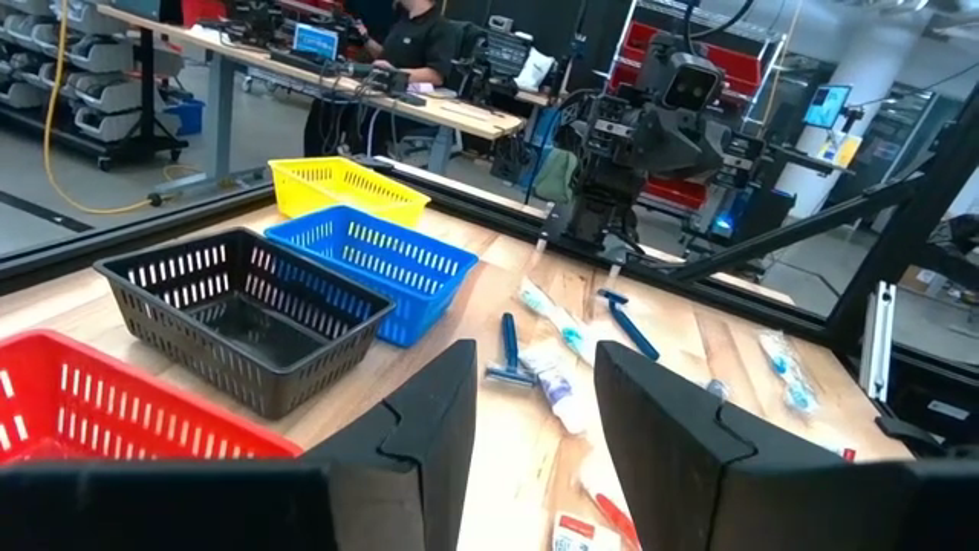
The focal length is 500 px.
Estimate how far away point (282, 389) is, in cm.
28.1
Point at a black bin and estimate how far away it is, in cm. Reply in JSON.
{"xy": [253, 316], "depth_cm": 38.4}
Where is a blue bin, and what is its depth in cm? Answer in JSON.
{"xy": [392, 259], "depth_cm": 49.0}
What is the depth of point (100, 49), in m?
2.437
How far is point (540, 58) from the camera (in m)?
3.507
